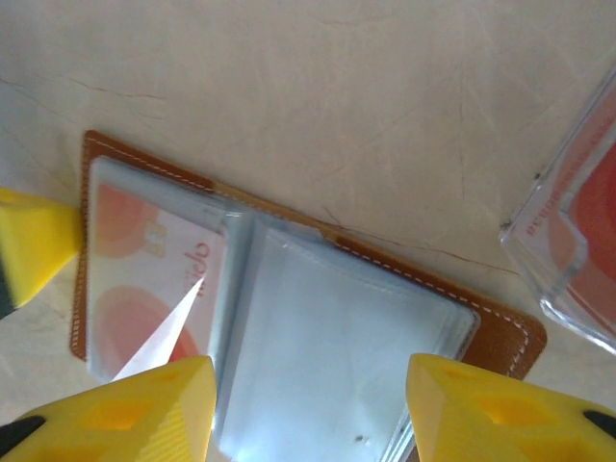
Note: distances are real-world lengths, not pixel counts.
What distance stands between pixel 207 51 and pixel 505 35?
0.260 ft

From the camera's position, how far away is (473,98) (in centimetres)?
8.9

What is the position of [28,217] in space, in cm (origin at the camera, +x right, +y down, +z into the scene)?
(-9.2, -0.5, 12.5)

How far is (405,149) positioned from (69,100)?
12.2cm

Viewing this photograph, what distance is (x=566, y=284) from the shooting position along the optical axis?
2.70 inches

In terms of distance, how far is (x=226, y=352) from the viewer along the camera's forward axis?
132 mm

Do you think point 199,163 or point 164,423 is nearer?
point 164,423

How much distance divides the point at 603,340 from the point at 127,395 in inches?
3.31

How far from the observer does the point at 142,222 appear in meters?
0.125

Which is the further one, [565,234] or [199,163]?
[199,163]

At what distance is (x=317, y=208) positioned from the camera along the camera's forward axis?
112mm

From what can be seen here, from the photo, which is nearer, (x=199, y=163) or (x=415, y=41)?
(x=415, y=41)

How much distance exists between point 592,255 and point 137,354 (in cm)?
14.9

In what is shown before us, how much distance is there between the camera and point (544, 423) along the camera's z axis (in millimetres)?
61

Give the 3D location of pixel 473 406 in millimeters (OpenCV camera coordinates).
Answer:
(30, 30, 66)

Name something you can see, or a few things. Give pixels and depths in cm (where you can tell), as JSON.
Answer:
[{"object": "clear plastic tray", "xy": [577, 225]}, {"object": "red credit card", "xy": [135, 274], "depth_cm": 13.4}]

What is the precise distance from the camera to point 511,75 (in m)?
0.085

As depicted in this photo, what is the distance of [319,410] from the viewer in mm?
122
